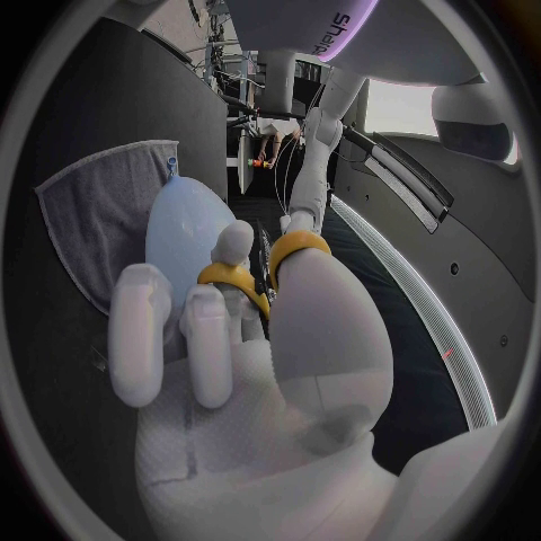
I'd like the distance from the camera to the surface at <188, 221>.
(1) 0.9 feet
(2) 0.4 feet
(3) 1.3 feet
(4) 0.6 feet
4
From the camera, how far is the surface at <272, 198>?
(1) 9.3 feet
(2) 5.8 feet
1
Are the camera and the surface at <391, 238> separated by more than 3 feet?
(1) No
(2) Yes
2
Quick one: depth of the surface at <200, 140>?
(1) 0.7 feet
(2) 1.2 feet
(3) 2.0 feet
2
